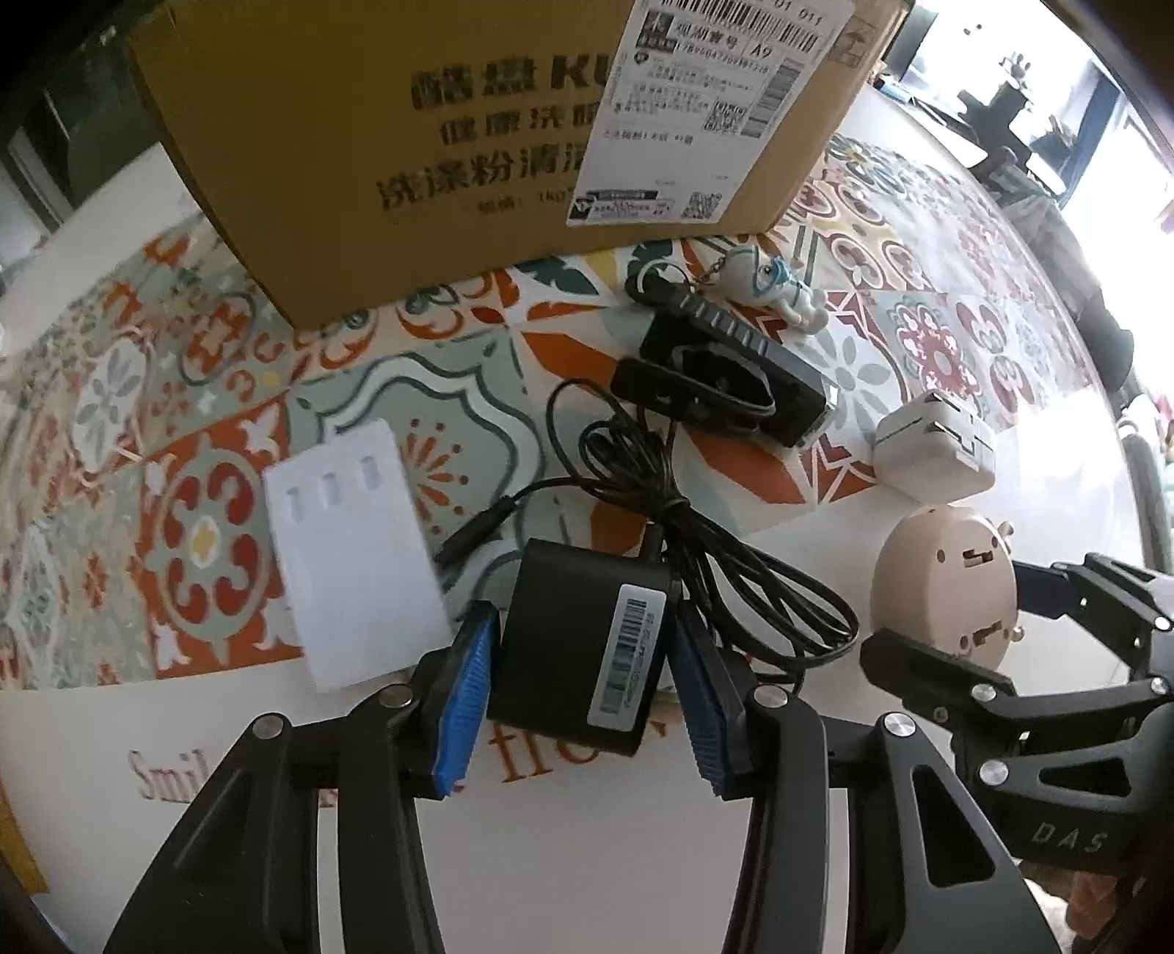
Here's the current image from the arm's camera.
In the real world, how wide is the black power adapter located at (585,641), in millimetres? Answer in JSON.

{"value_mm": 39}

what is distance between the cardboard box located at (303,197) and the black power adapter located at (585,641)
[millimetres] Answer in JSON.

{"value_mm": 149}

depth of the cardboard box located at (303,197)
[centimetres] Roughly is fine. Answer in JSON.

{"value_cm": 9}

